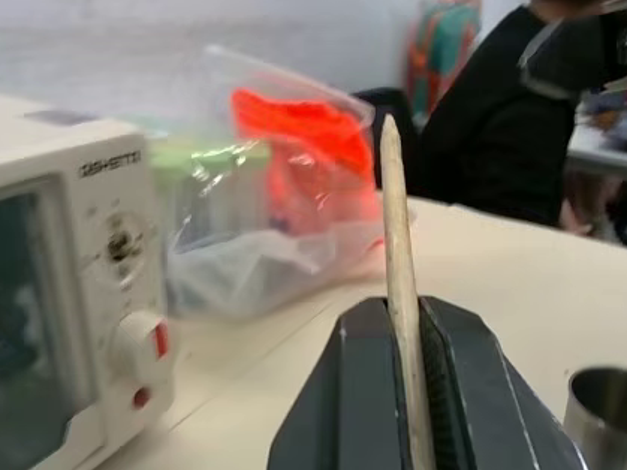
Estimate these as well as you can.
depth from camera for the surface at x=35, y=174
(in cm) No need to be exact.
24
Estimate depth: the surface at x=56, y=235. (in cm) No need to be exact.
26
Distance from camera to the surface at x=515, y=373: does it exceed 10 centimeters?
nope
